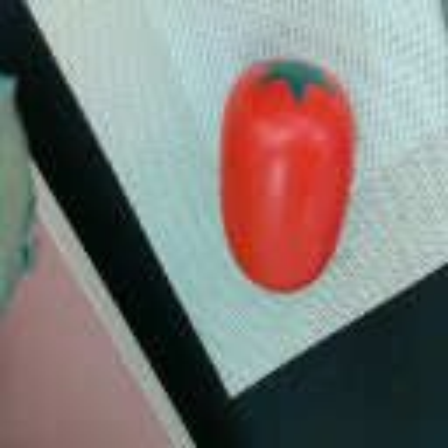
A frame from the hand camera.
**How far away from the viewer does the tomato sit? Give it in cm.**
13.2 centimeters

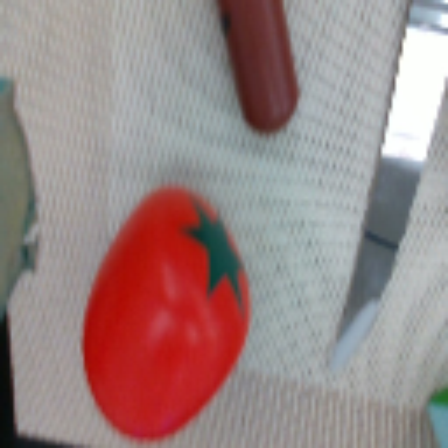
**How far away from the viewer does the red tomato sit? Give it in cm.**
12.7 centimeters

